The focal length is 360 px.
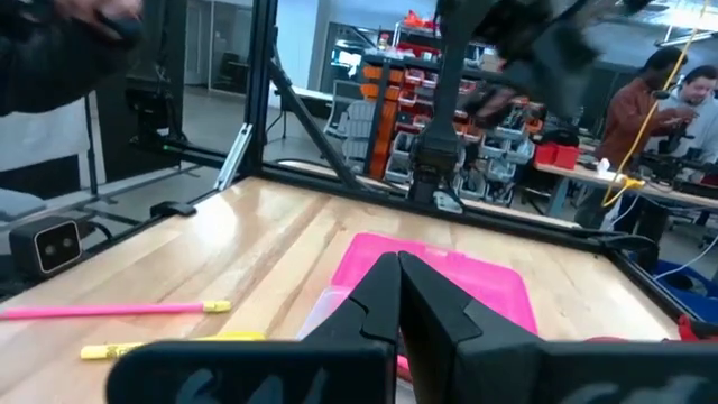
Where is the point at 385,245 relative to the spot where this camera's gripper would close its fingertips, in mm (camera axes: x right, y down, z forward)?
(25, 43, 424)

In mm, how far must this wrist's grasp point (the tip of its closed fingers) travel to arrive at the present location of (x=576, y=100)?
275

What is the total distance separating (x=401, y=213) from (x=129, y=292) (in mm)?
471

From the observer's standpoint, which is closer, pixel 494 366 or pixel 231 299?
pixel 494 366

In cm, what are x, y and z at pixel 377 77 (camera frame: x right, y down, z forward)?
(11.0, -82.6, 238.6)

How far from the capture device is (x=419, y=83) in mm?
2181

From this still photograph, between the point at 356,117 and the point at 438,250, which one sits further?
the point at 356,117

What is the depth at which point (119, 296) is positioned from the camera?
13.88 inches

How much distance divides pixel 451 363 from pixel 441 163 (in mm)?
652

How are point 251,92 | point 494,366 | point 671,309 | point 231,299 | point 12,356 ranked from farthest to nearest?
point 251,92 > point 671,309 > point 231,299 > point 12,356 > point 494,366

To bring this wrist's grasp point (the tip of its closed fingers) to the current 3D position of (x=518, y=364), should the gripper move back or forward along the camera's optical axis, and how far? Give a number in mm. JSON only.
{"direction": "back", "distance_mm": 70}

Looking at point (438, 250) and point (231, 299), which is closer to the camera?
point (231, 299)

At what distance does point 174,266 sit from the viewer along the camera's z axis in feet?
1.35

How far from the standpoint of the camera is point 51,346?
0.29m

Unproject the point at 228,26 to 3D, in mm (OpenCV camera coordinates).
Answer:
(-1638, -2189, 4453)

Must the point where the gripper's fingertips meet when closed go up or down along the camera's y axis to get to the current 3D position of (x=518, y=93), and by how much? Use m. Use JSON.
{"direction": "up", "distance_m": 0.122}

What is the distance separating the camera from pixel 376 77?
2.39m

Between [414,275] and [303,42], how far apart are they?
4.58m

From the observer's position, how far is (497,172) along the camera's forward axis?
207.3cm

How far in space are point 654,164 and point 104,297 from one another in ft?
9.33

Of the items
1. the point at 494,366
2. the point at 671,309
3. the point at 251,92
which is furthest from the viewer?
the point at 251,92

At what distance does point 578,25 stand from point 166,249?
48.9 cm

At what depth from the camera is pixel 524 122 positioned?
202.1cm

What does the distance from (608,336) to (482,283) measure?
152 mm

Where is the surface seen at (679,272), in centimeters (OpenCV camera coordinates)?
(196.2, 42.3, 221.2)

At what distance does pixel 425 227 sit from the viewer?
0.66 metres

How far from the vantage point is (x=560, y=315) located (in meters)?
0.45
